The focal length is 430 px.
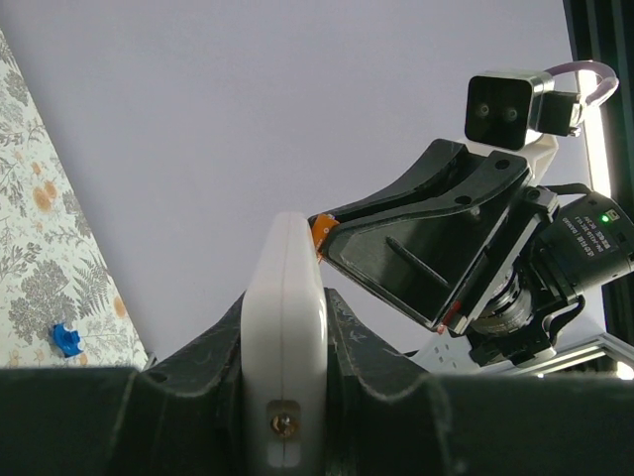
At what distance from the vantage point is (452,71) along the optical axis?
79.4cm

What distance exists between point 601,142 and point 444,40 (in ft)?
6.878

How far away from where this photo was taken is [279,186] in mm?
810

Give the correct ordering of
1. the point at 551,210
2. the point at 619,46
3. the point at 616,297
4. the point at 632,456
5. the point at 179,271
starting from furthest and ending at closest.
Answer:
the point at 616,297, the point at 619,46, the point at 179,271, the point at 551,210, the point at 632,456

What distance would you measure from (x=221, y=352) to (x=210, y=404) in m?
0.032

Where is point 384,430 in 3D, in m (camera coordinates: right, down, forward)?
(0.008, 0.023, 0.050)

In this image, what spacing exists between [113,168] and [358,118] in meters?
0.461

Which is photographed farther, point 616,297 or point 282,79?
point 616,297

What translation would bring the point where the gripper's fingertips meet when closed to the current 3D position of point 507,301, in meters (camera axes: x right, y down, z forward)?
(0.130, 0.021, 0.128)

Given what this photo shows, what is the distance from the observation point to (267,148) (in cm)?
79.3

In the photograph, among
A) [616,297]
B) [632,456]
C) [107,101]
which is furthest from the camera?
[616,297]

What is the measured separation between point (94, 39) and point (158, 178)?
0.258m

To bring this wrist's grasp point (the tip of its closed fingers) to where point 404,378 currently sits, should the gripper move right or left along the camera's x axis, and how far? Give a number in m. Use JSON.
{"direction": "right", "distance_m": 0.024}

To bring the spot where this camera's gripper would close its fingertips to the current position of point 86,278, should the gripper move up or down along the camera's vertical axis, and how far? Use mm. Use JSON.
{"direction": "down", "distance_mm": 46}

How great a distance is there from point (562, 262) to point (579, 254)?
0.011 m

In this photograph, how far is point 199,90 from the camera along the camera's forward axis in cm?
75.8

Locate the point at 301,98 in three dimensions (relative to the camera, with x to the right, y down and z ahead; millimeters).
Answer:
(-29, -255, 781)

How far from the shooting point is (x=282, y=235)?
0.132 meters

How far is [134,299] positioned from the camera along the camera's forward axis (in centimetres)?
82.0

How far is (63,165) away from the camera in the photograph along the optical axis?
0.751 meters

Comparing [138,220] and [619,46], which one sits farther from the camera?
[619,46]

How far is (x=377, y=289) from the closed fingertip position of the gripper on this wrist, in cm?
6.7

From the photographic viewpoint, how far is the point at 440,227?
21.9 cm

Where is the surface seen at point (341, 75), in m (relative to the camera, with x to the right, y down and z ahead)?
(0.043, -0.295, 0.779)

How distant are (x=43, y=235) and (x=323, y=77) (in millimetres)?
531

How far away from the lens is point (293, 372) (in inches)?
3.08

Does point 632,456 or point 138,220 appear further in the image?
point 138,220
